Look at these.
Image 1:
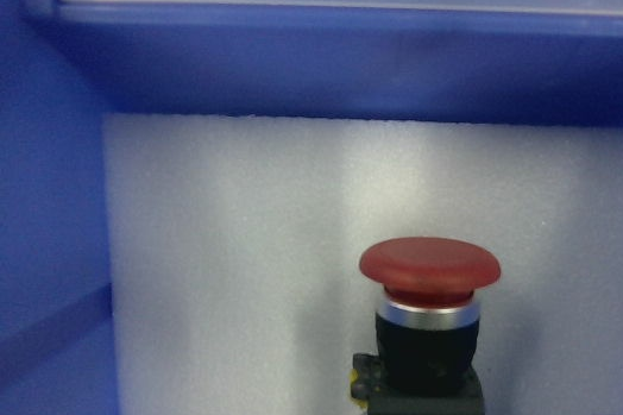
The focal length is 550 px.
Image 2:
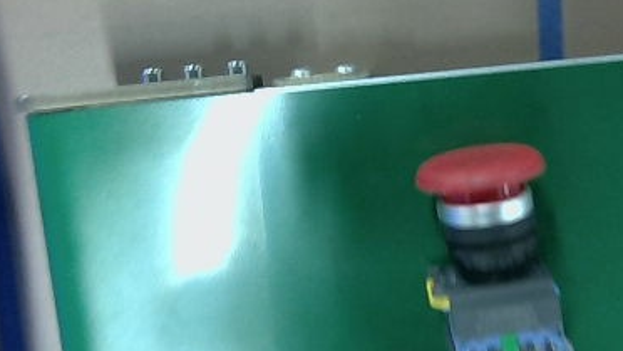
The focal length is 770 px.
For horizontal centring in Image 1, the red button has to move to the left.
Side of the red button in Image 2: right.
